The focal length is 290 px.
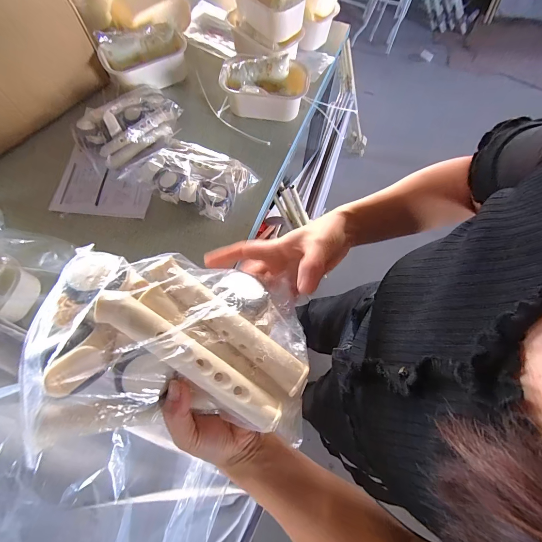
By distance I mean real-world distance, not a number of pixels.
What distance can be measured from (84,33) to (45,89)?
0.510 ft

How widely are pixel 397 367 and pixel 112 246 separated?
579 mm

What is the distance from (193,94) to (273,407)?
792mm

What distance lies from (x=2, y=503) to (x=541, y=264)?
22.90 inches

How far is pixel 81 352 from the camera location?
22.0 centimetres

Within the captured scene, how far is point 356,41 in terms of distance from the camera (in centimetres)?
217.1

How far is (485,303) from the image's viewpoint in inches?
7.76

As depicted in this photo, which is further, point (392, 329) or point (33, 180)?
point (33, 180)

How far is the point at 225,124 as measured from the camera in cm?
72.3

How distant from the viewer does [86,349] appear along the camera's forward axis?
8.76 inches

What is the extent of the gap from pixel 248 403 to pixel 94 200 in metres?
0.614

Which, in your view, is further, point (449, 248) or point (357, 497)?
point (357, 497)

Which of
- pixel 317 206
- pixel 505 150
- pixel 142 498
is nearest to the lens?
pixel 505 150

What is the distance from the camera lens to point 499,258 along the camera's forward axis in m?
0.199

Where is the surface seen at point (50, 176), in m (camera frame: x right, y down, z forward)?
(-0.526, -0.226, 0.700)

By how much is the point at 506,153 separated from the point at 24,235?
2.544 ft

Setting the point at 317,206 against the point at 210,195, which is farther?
the point at 317,206

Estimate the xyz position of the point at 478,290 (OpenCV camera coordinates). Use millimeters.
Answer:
(143, 13, 203)

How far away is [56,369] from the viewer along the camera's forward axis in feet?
0.675

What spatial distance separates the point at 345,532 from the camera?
253mm

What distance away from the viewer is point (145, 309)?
23.6 centimetres

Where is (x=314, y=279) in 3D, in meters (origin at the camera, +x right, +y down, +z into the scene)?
(0.040, 0.008, 0.265)

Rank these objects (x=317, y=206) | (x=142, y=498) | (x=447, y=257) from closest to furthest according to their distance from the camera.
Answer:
(x=447, y=257) < (x=142, y=498) < (x=317, y=206)
